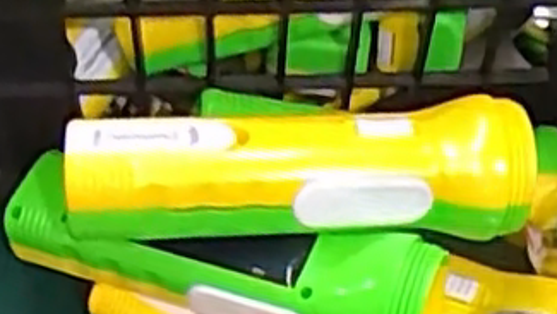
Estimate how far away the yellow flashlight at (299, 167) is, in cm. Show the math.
Opposite edges: (63, 167), (539, 167)
True span ≈ 16.9 cm
Span in the image = 539 − 63 = 476 px
Focal length ≈ 1070 px
Depth = focal length × true span / span in the image = 1070 × 16.9 / 476 = 38.0 cm
